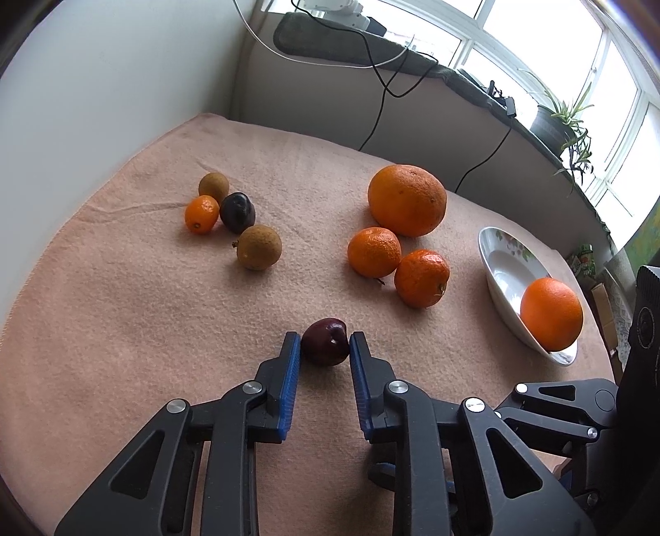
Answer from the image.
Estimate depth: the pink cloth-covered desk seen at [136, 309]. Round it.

11 cm

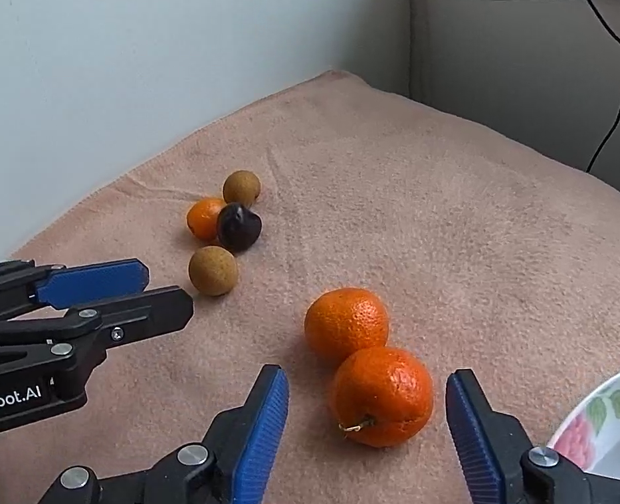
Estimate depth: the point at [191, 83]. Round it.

31 cm

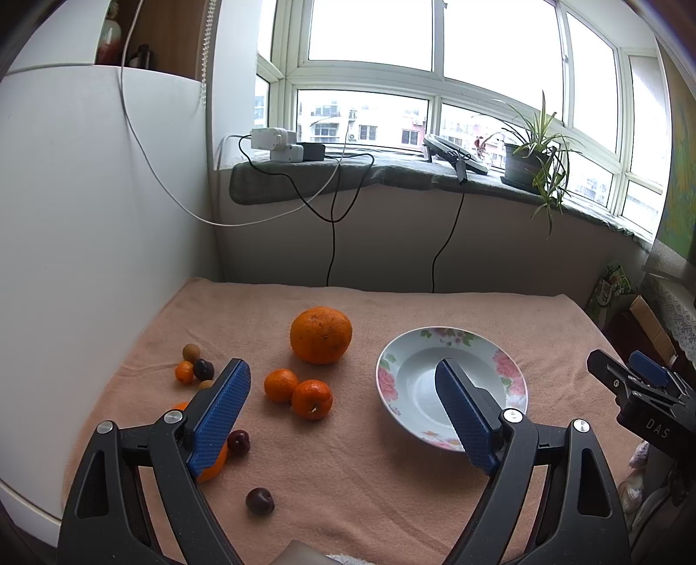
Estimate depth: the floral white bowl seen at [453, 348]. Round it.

32 cm

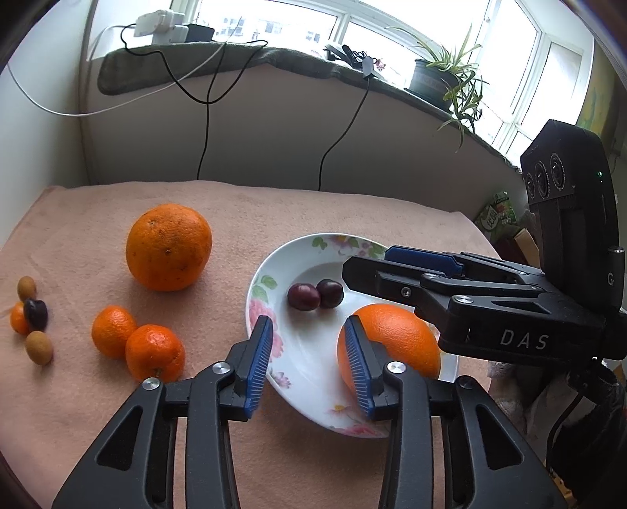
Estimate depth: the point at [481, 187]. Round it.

63 cm

